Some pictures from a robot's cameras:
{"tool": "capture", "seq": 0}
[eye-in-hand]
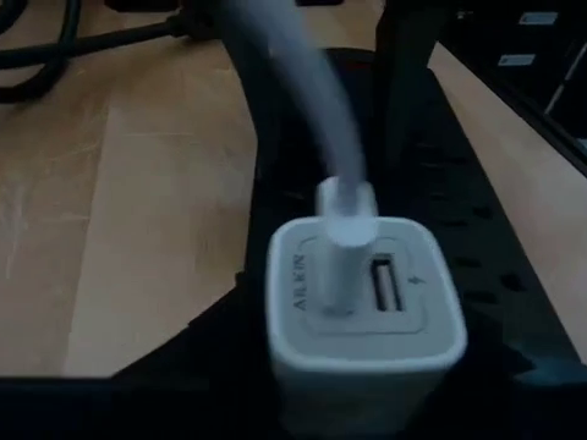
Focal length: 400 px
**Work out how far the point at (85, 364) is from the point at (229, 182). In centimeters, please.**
About 9.6 cm

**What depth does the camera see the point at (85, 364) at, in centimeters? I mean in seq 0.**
About 12.3 cm

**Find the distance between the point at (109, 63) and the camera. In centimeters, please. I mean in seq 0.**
About 26.2 cm

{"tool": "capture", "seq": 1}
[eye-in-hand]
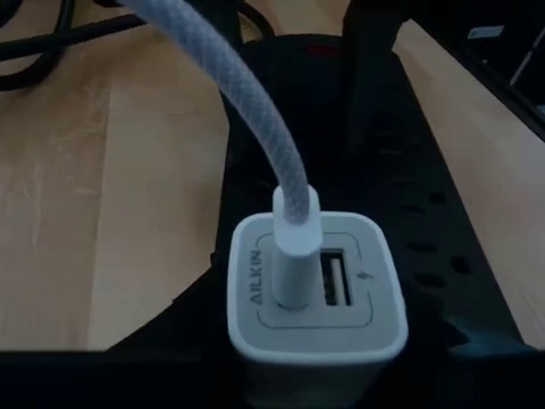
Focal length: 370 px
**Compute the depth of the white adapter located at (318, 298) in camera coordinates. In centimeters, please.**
About 7.1 cm

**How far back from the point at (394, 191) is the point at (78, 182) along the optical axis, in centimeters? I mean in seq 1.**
About 3.1 cm

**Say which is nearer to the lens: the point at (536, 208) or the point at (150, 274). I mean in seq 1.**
The point at (150, 274)

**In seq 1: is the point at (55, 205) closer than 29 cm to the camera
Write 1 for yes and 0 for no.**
1

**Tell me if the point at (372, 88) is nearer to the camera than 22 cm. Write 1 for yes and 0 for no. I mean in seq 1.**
1

